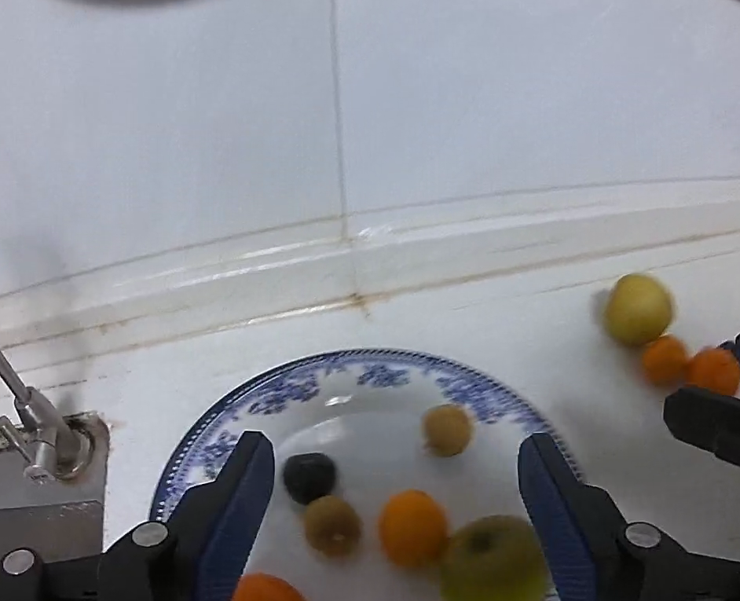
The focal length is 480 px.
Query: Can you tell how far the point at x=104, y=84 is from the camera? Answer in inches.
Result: Roughly 8.7 inches.
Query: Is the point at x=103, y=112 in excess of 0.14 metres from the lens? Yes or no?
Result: Yes.
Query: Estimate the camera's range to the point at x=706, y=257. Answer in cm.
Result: It's about 38.2 centimetres away.
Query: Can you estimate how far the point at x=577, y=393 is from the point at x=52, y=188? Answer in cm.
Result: The distance is about 35.0 centimetres.
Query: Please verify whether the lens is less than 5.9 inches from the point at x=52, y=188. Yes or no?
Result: No.
